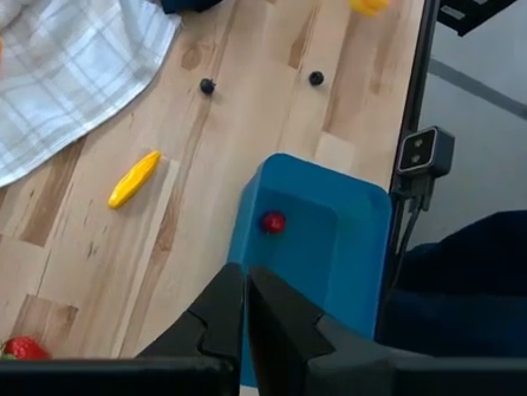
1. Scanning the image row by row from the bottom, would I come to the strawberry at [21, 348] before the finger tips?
yes
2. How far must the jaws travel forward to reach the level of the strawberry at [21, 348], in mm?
149
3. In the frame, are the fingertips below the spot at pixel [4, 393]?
no
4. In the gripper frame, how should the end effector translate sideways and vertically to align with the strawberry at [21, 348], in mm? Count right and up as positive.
[-163, -145]
